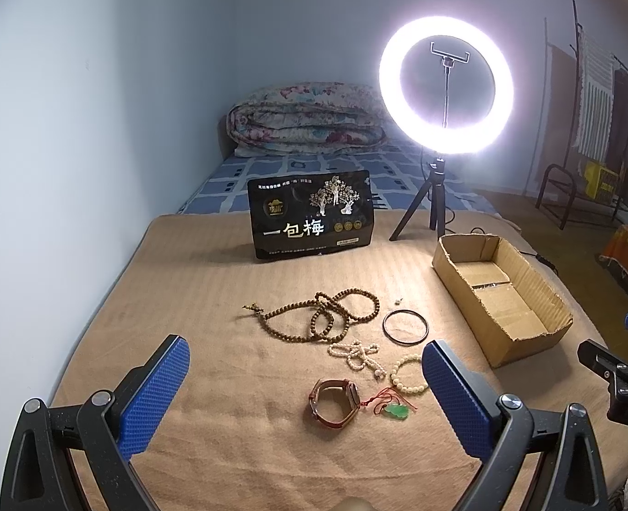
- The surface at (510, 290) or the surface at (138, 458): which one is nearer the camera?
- The surface at (138, 458)
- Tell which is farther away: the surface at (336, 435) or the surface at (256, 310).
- The surface at (256, 310)
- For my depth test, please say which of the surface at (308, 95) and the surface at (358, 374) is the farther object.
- The surface at (308, 95)
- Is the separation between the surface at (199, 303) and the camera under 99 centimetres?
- Yep
